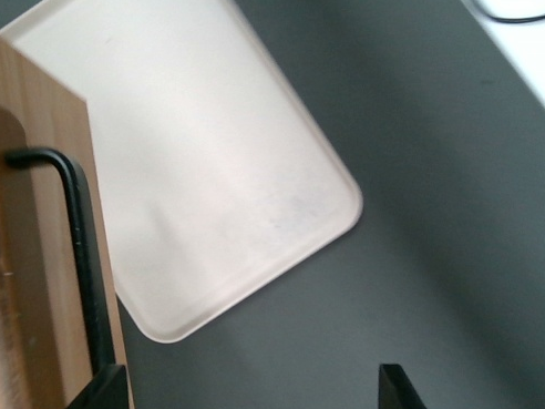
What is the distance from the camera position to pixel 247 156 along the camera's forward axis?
46.9 centimetres

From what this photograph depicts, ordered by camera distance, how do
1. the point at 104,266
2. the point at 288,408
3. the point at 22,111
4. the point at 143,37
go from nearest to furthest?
the point at 22,111 → the point at 104,266 → the point at 288,408 → the point at 143,37

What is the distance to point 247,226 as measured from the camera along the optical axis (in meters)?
0.463

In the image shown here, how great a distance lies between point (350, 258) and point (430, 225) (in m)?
0.093

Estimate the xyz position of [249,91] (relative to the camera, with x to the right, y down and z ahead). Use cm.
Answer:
(-2.5, -12.3, 47.5)

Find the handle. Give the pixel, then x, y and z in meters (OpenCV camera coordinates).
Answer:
(83, 248), at (-0.093, 0.022, 0.210)

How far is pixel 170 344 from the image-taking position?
1.495 feet

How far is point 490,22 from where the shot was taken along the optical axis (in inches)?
18.57

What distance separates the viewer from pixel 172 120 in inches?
18.70

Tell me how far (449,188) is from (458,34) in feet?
0.557

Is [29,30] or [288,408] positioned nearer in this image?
[288,408]

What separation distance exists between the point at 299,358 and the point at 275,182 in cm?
19.1

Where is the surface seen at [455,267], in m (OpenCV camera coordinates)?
(0.196, 0.068, 0.452)

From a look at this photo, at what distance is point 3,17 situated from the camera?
19.48 inches

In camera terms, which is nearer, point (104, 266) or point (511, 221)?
point (104, 266)

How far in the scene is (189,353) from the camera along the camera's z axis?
454mm

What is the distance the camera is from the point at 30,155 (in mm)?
208

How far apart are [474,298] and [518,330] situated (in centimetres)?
5.8
